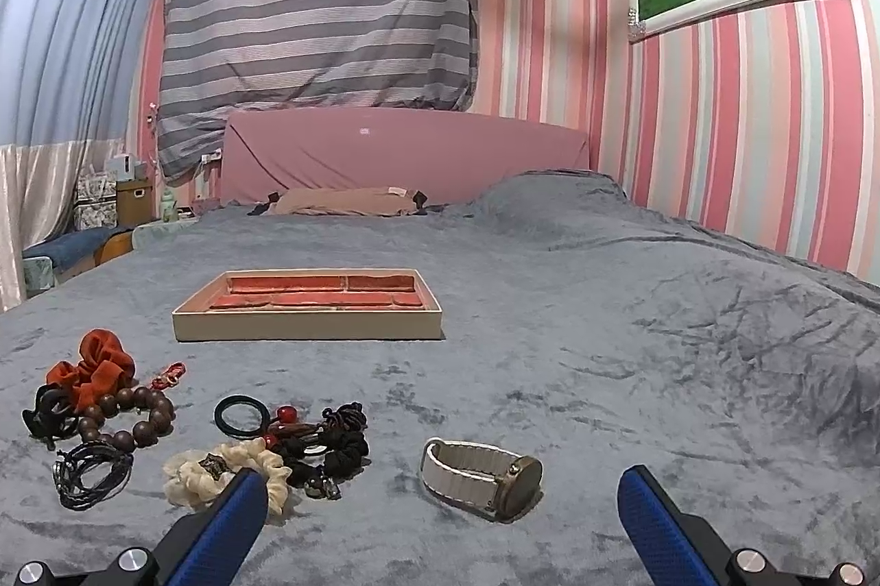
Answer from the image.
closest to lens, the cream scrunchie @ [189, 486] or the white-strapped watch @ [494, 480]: The cream scrunchie
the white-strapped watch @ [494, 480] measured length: 0.080 m
